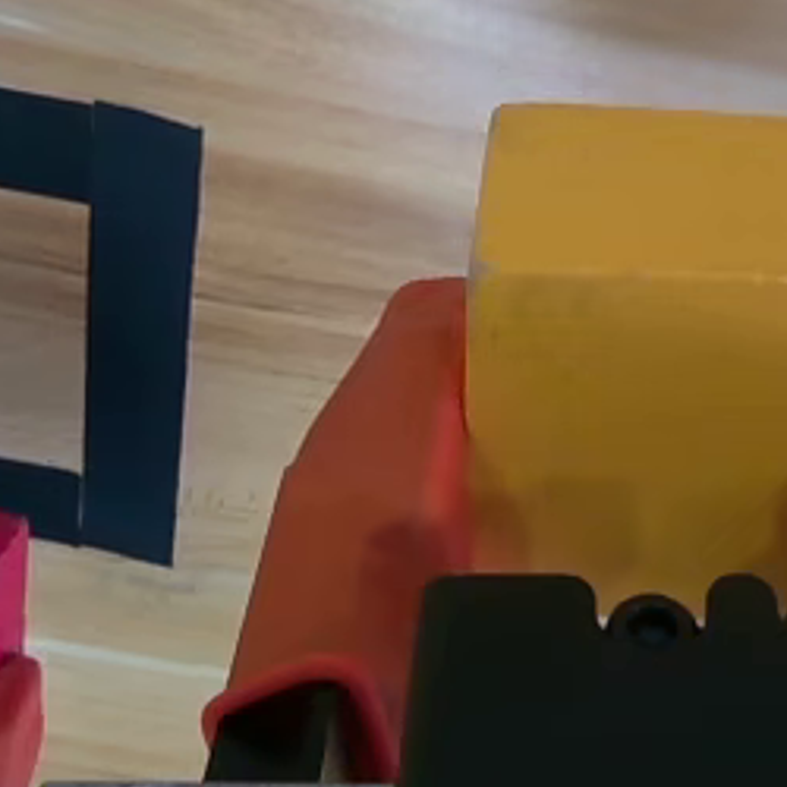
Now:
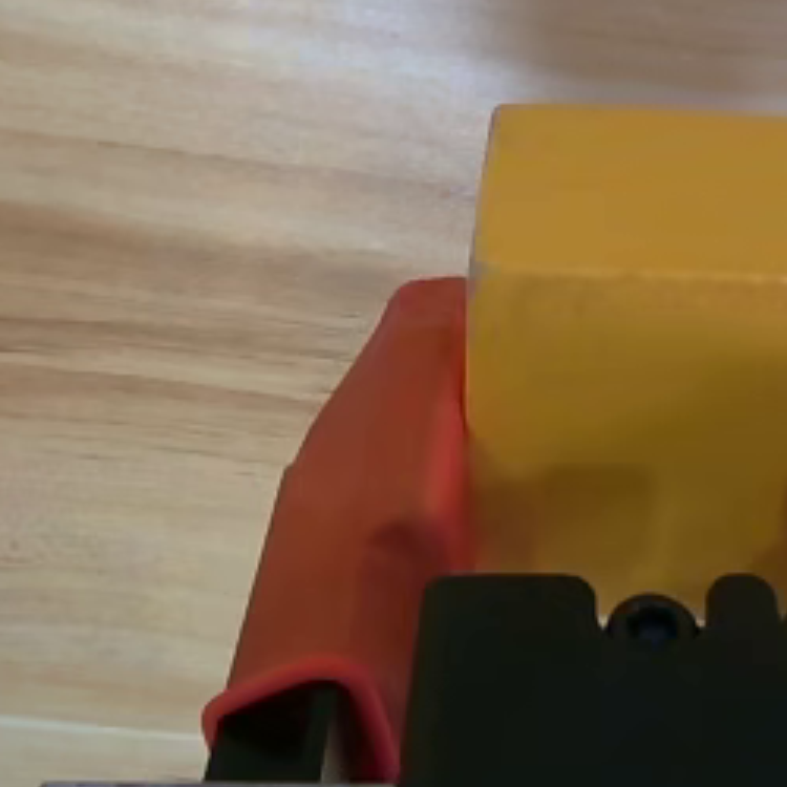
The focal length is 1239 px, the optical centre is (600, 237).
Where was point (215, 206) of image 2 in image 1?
hidden
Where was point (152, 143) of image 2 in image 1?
[456, 126]
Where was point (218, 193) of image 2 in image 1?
hidden
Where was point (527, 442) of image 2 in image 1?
moved
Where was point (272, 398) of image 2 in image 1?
hidden
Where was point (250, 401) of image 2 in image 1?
hidden
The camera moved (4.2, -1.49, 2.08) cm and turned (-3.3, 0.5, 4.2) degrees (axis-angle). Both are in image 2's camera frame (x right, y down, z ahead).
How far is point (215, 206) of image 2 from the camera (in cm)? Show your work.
Same point in image 1: hidden, so can't triangulate
Depth by eye ~ 20.1 cm
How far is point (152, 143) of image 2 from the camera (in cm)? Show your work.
Same point in image 1: (456, 126)
Lens distortion: small
With the camera's turn undone = (456, 126) rotated by (3.3, -0.5, -4.2) degrees = (434, 65)
Disparity in x = 434 - 152 = 282 px
Pixels from centre = 434 - 600 = -166 px
Depth = (focal length * move right - pixels from centre * move ahead) / disparity = (1239 * 4.2 - (-166) * 2.08) / 282 = (5203.8 - (-345.28)) / 282 = 5549.08 / 282 = 19.7 cm
